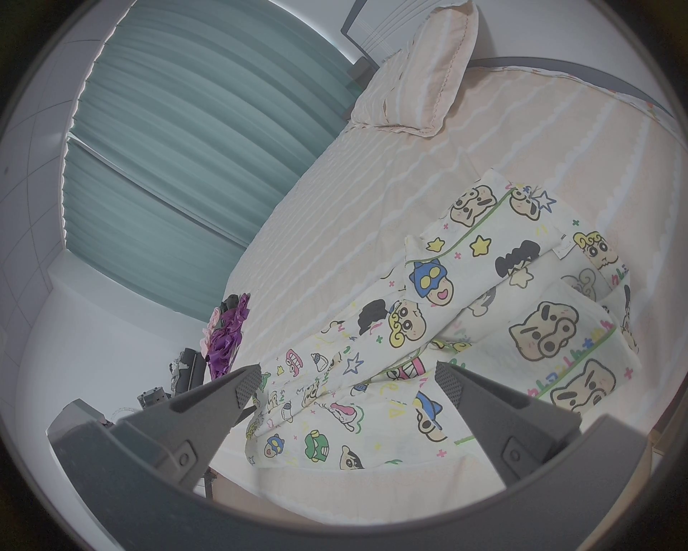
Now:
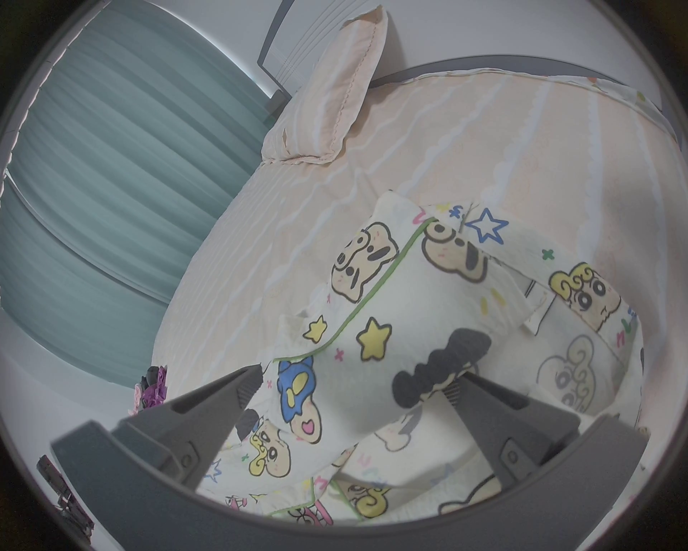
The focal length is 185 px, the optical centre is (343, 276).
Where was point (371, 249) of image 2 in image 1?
[479, 199]
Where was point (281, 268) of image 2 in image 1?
[396, 211]
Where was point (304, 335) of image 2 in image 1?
[427, 248]
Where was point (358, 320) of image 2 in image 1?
[470, 237]
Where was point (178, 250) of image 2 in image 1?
[259, 200]
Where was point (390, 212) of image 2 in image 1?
[492, 180]
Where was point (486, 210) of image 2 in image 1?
[544, 192]
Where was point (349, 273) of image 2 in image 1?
[466, 211]
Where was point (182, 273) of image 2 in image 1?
[263, 220]
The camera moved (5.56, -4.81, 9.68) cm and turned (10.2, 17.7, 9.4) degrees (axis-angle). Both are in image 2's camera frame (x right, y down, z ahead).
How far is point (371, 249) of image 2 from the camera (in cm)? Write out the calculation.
In image 1: (479, 199)
Lens distortion: too large to triangulate
Depth by eye ≈ 10.9 cm
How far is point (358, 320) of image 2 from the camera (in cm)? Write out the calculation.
In image 1: (470, 237)
Lens distortion: too large to triangulate
Depth by eye ≈ 10.0 cm
